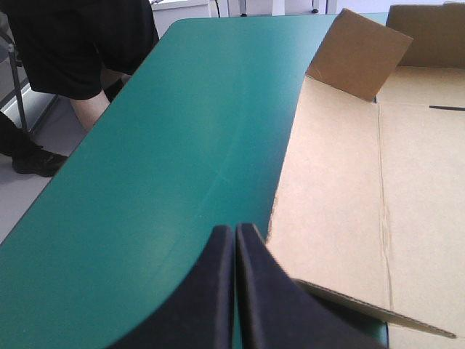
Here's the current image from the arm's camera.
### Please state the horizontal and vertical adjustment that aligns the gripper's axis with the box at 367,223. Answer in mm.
The gripper should go 124 millimetres right and 100 millimetres down.

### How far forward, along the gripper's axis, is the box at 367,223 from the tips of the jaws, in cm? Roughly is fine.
I'd say 18 centimetres.

